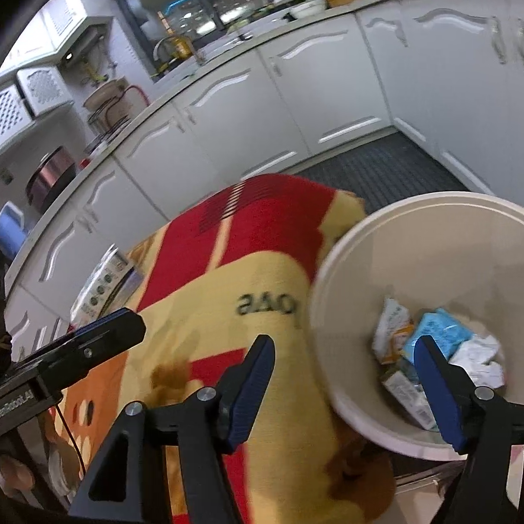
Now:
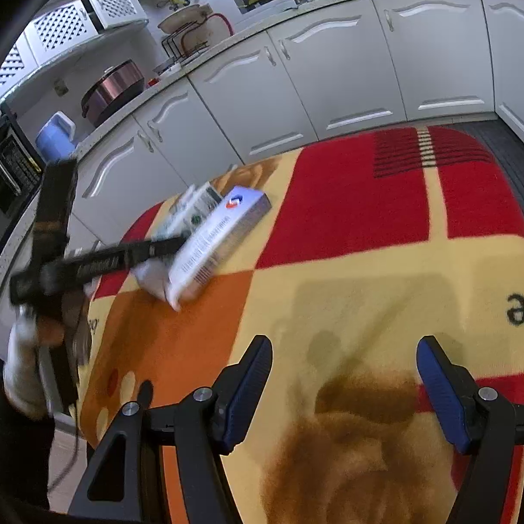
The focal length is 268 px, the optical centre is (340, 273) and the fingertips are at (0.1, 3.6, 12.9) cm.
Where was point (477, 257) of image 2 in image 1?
[228, 276]
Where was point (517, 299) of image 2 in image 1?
[247, 298]
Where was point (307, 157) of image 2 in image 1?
[170, 228]
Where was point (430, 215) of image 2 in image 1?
[212, 254]
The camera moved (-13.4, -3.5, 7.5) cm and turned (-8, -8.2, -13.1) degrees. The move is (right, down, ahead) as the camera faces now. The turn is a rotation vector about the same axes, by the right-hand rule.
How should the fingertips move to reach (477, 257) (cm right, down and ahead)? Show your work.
Same point in image 1: (228, 276)
Lens distortion: too large to triangulate
Depth ~ 13.7 cm
Right of the camera ~ 7.7 cm
Down from the camera ~ -0.9 cm
From the fingertips = (right, down, depth) - fingertips = (7.7, -0.9, 13.7) - (0.1, 3.6, 12.9) = (7.6, -4.5, 0.8) cm
Between the fingers? no
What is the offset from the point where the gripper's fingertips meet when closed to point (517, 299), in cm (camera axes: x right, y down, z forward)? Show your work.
Same point in image 1: (247, 298)
Lens distortion: too large to triangulate
Depth ~ 11.8 cm
Right of the camera ~ 9.3 cm
Down from the camera ~ 1.4 cm
From the fingertips = (right, down, depth) - fingertips = (9.3, 1.4, 11.8) - (0.1, 3.6, 12.9) = (9.2, -2.2, -1.1) cm
Between the fingers? no
